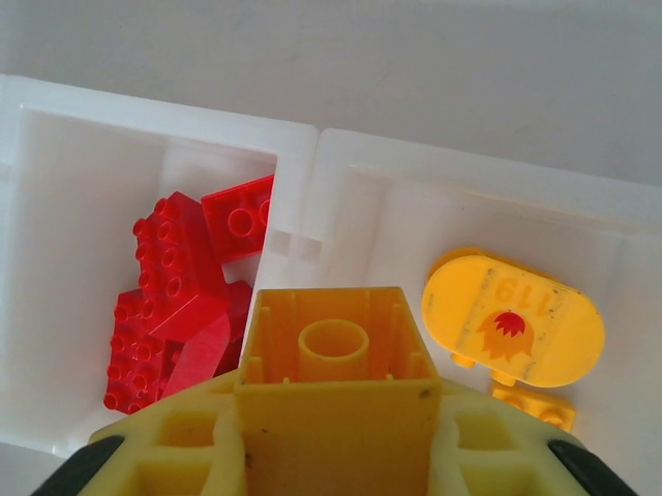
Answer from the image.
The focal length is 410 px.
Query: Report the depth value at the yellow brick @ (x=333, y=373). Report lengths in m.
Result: 0.075
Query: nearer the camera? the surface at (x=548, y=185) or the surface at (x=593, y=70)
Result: surface at (x=548, y=185)
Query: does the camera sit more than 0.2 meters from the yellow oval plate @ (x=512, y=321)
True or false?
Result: False
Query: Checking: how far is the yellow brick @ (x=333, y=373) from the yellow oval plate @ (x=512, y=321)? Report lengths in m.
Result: 0.095
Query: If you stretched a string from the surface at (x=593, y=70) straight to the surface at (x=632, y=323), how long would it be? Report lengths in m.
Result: 0.105
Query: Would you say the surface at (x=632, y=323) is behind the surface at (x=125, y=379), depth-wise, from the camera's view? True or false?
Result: False
